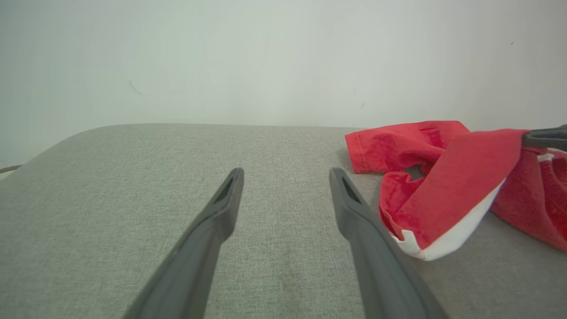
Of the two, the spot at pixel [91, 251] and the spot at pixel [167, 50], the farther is the spot at pixel [167, 50].
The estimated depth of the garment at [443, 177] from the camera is 17.5cm.
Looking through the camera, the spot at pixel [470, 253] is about 17.8cm away.
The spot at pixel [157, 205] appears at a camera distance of 20.6cm.
